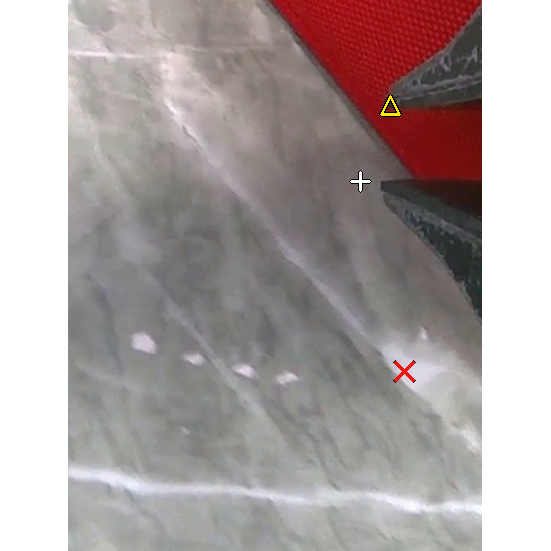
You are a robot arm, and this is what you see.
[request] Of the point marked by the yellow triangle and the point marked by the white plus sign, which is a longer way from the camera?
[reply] the point marked by the white plus sign
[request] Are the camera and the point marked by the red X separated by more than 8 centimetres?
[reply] yes
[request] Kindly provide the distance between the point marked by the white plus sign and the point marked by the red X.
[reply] 4.5 centimetres
